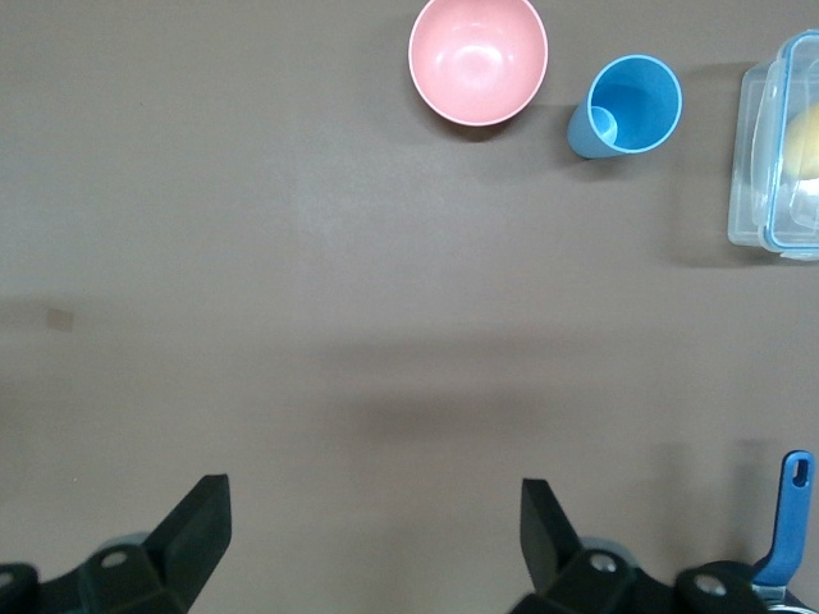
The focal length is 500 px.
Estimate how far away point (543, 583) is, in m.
0.120
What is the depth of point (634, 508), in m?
0.588
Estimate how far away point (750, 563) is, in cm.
59.6
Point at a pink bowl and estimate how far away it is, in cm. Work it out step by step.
Pixel: (476, 60)
Opposite edges: (408, 63), (547, 63)
Span in pixels = 547 − 408 = 139 px
Actual span ≈ 13.6 cm
Distance = focal length × actual span ÷ span in pixels = 500 × 13.6 ÷ 139 = 48.9 cm
